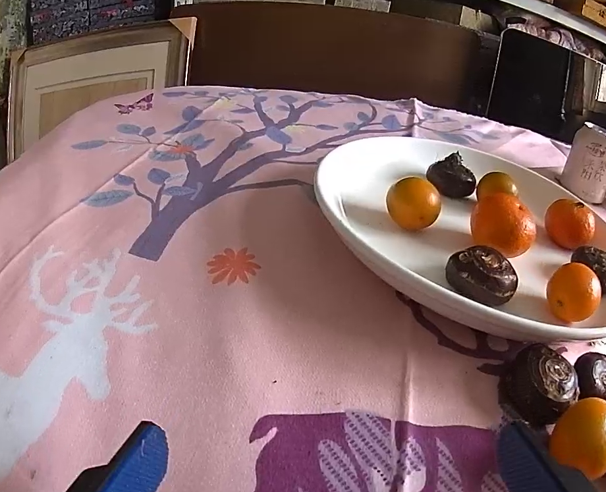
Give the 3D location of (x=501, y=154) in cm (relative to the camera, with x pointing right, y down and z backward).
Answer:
(25.3, -12.8, -47.5)

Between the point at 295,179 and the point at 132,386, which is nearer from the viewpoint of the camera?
the point at 132,386

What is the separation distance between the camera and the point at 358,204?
0.292 metres

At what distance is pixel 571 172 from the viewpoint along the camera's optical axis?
0.408m

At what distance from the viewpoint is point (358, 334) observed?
0.201 meters

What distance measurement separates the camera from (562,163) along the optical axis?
50.2cm

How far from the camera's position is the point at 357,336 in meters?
0.201

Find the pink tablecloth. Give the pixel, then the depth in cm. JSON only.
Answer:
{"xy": [219, 355], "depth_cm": 18.5}

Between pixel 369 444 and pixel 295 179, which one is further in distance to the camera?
pixel 295 179

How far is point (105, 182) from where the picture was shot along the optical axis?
1.057 feet

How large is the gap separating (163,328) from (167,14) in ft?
4.059

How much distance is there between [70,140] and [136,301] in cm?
30.1

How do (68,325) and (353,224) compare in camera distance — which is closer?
(68,325)

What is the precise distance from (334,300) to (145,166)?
0.234 meters

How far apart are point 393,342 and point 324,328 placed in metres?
0.036

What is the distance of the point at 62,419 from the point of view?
0.145 meters

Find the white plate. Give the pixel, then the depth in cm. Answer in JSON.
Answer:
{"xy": [370, 170], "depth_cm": 32.8}

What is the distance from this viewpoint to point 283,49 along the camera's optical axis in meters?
1.069

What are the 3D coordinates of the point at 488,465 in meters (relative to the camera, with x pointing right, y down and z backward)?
(0.080, 0.093, -0.143)
